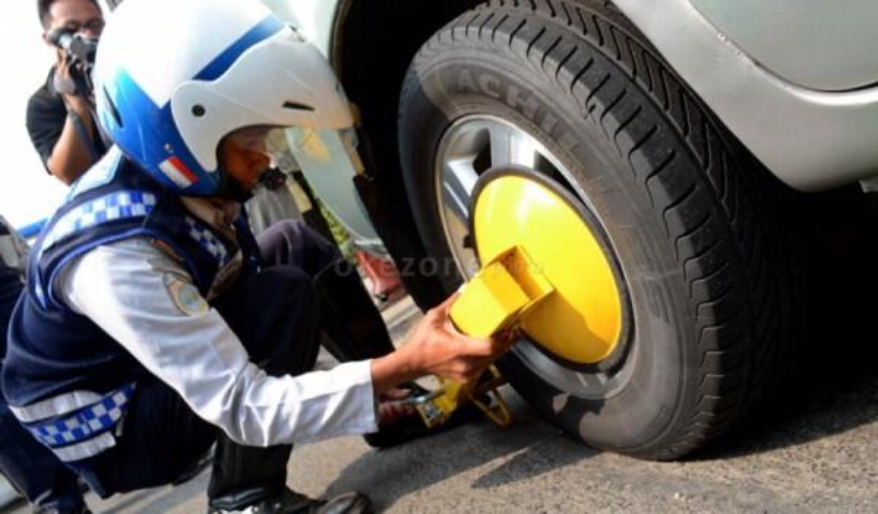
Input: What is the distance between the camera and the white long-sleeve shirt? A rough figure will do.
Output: 1.4 m.
